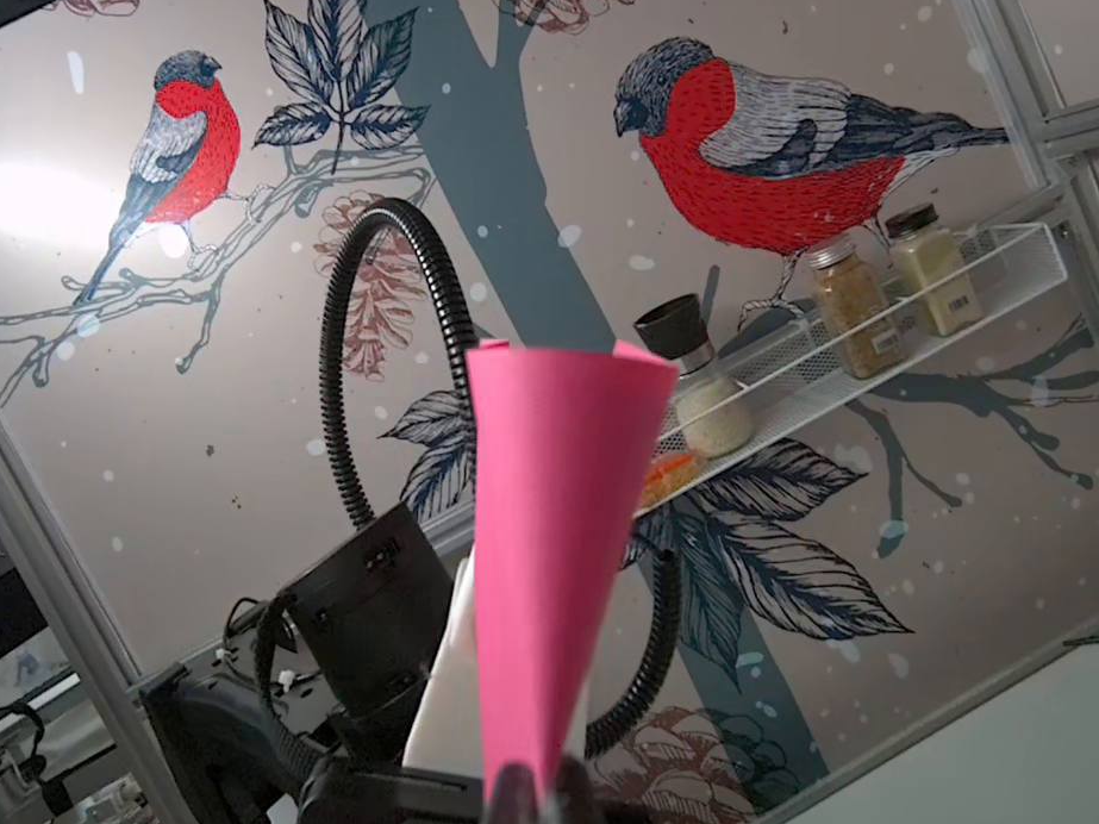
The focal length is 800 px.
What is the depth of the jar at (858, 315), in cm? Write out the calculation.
Actual size ≈ 11.6 cm
Edge pixels: (824, 242), (883, 369)
Size in pixels = √((883 − 824)² + (369 − 242)²) = 140 px
Depth = focal length × actual size ÷ size in pixels = 800 × 11.6 ÷ 140 = 66.3 cm
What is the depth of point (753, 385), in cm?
68.9
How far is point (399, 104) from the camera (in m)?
0.758
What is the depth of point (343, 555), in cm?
28.1
